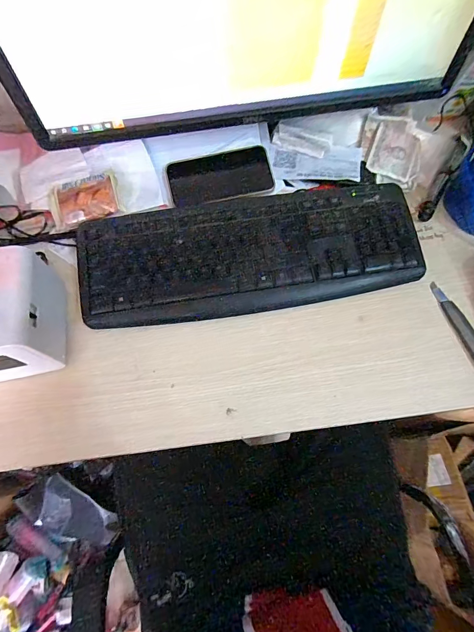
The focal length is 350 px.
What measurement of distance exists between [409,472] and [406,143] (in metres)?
0.65

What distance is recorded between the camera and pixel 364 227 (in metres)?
0.48

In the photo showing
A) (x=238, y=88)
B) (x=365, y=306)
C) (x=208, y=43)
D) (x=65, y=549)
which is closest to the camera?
(x=208, y=43)

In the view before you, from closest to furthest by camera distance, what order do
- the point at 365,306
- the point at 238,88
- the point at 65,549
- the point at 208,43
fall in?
the point at 208,43 < the point at 238,88 < the point at 365,306 < the point at 65,549

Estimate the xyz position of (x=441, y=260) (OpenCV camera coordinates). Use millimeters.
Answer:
(288, -78, 494)

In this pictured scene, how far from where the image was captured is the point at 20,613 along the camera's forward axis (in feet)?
2.72

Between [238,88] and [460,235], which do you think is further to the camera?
[460,235]

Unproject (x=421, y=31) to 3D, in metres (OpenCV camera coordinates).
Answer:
(0.217, -0.334, 0.413)

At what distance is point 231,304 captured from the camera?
46.1cm

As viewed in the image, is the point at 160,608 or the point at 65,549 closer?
the point at 160,608

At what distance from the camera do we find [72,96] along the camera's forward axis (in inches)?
15.80

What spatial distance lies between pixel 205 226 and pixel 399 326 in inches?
11.50

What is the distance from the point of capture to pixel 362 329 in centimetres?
46.8

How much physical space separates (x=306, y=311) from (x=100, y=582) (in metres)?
0.46

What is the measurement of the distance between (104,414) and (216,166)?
1.204ft

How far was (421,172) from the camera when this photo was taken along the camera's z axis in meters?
0.52

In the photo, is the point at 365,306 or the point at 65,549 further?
the point at 65,549

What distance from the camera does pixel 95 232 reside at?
462 mm

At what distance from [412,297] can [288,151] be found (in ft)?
0.91

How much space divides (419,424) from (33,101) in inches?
35.24

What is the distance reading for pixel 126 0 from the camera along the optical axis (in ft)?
1.16

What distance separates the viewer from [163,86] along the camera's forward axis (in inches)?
16.34

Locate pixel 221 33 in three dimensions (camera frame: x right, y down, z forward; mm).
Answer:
(-17, -304, 377)
